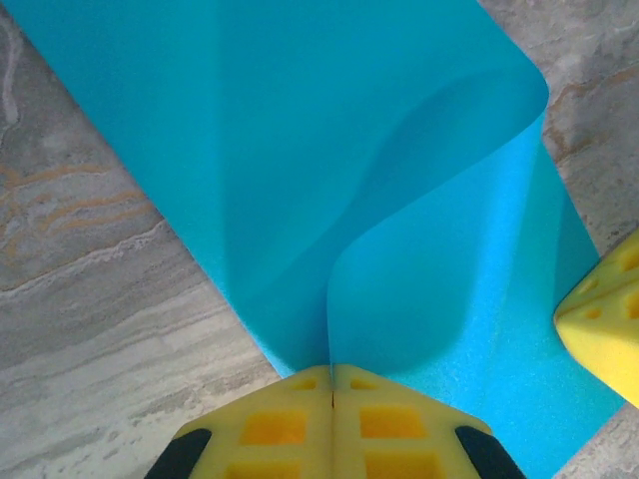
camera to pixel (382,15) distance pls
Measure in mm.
It's 98 millimetres away.
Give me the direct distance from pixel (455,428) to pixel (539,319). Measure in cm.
Roughly 6.9 centimetres.
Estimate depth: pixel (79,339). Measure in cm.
About 8.4 centimetres.
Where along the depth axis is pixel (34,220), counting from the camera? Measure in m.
Somewhere near 0.081 metres.
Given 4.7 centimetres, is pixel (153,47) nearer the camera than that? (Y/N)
N.
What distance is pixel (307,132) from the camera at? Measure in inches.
Around 3.7 inches.
